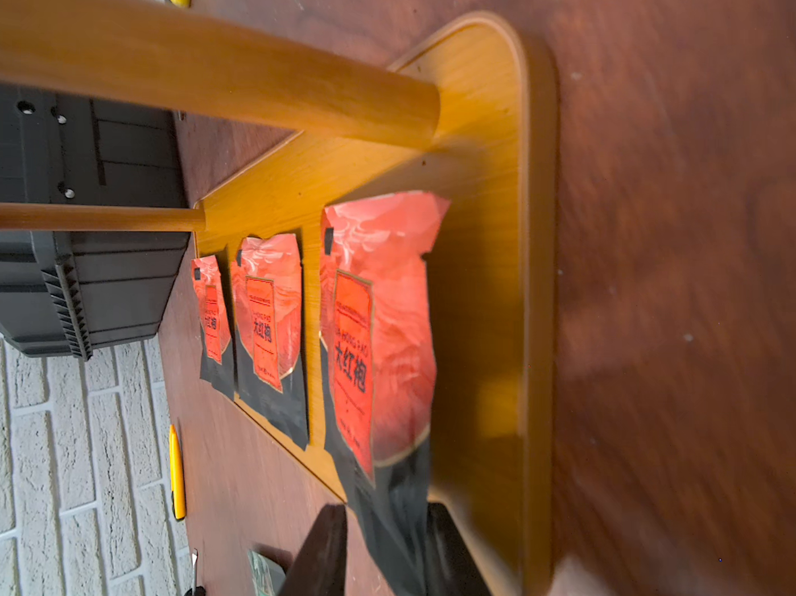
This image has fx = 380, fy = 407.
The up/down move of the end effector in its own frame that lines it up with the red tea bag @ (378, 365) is 4 cm up.
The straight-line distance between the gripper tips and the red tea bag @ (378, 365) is 4 cm.
